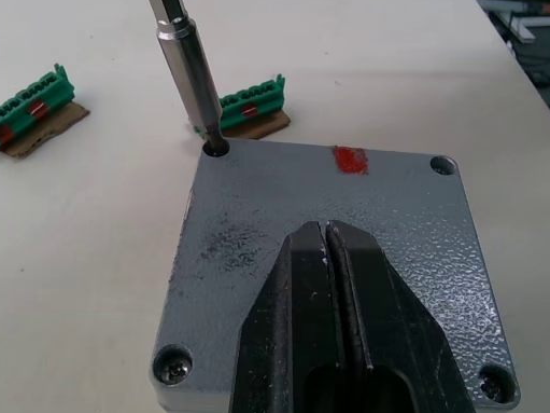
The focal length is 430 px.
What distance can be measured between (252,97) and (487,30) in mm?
178

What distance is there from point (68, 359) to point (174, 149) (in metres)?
0.096

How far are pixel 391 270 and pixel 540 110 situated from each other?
19.0 cm

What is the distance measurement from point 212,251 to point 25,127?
13.2cm

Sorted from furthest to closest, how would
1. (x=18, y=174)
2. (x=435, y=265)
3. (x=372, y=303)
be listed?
1. (x=18, y=174)
2. (x=435, y=265)
3. (x=372, y=303)

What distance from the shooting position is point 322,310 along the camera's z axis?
74mm

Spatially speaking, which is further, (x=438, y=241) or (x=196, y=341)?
(x=438, y=241)

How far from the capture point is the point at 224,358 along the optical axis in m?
0.083

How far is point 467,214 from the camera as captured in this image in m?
0.116

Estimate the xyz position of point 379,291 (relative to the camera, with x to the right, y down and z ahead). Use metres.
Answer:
(0.019, 0.015, 0.077)

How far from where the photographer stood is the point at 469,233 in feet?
0.366

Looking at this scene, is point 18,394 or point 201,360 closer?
point 201,360

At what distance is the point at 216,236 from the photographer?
4.00 inches

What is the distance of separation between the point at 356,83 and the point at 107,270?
0.154m

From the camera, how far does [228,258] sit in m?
0.098

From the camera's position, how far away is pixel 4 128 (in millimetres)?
176

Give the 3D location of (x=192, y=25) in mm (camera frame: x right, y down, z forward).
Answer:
(-18, -39, 92)

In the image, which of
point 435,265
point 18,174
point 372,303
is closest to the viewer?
point 372,303

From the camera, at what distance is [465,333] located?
0.091 meters

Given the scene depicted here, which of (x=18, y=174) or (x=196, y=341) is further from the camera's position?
(x=18, y=174)

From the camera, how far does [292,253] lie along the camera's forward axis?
0.091 m

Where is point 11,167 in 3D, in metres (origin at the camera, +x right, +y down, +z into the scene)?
(-0.110, -0.016, 0.178)

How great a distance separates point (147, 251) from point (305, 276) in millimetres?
85
